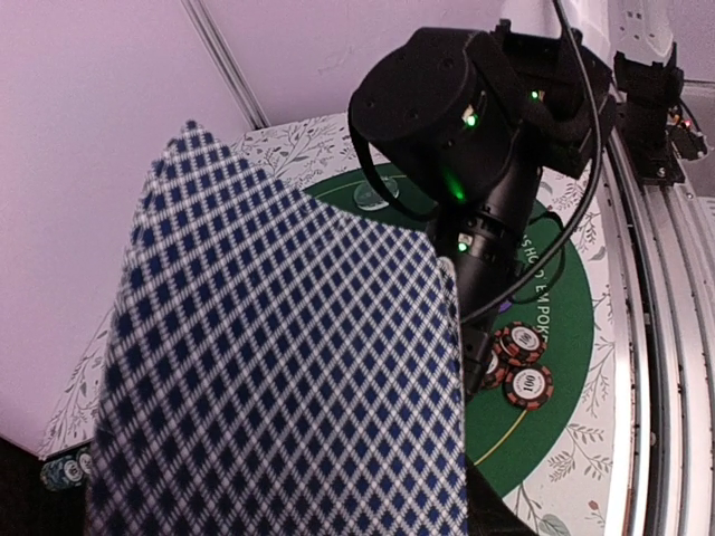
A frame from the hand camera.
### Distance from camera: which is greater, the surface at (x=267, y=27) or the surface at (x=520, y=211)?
the surface at (x=267, y=27)

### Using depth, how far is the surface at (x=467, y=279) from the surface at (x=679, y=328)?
about 25 cm

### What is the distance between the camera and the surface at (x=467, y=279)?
about 18 cm

